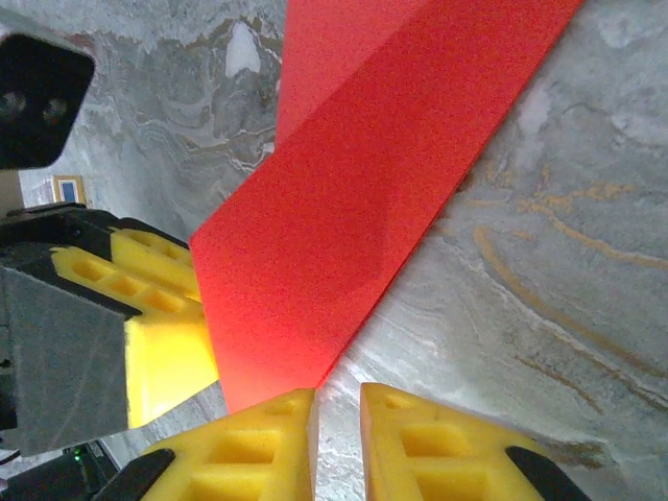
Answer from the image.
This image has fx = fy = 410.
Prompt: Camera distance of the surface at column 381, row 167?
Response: Close to 10.4 cm.

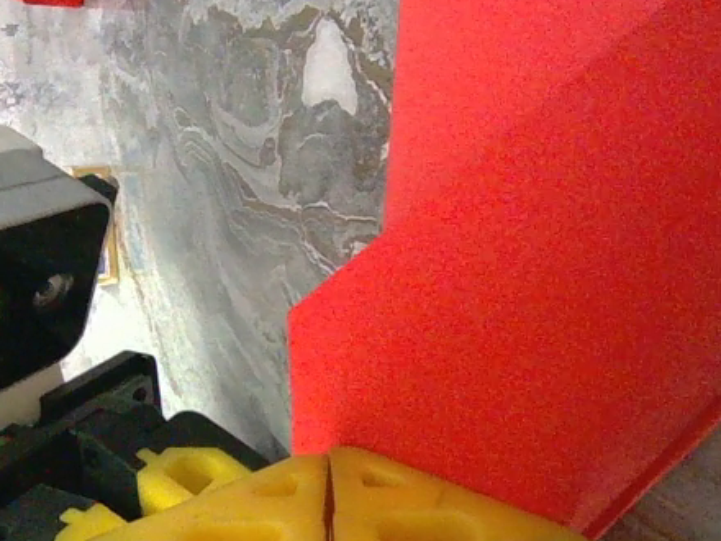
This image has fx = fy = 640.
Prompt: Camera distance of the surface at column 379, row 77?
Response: Close to 11.1 cm.

